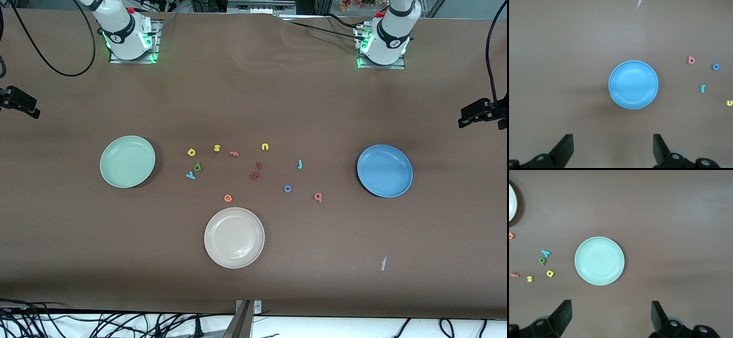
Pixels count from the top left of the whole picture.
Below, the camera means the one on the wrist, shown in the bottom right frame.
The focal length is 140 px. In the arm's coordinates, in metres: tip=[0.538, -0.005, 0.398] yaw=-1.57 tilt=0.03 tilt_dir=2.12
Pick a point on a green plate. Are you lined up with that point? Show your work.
Green plate: at (599, 260)
Going straight down, the gripper lands at: (620, 256)
Error right in the picture ≈ -0.088 m
Error up in the picture ≈ -0.019 m
Picture right, in the arm's axes = (cos(yaw), sin(yaw)) = (cos(-1.57), sin(-1.57)) = (0.001, -1.000)
Picture up, in the arm's axes = (-sin(yaw), cos(yaw)) = (1.000, 0.001)
Move = error right × picture right + error up × picture up = -0.088 × (0.001, -1.000) + (-0.019) × (1.000, 0.001) = (-0.019, 0.088) m
Goal = tip + move = (0.538, -0.005) + (-0.019, 0.088) = (0.519, 0.083) m
Distance to move = √((-0.019)² + 0.088²) = 0.090 m
Lined up (within 0.02 m)? 0.090 ≥ 0.02, so no
